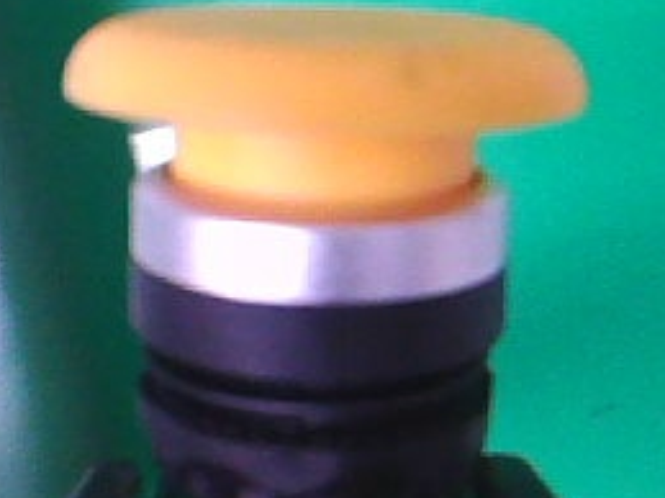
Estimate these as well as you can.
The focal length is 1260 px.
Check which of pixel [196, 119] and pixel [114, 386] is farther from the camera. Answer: pixel [114, 386]
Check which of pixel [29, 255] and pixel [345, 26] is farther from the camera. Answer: pixel [29, 255]
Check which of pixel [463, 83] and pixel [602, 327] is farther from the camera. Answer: pixel [602, 327]
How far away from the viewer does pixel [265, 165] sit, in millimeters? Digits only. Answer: 86
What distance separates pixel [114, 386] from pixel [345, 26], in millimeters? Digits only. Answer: 136
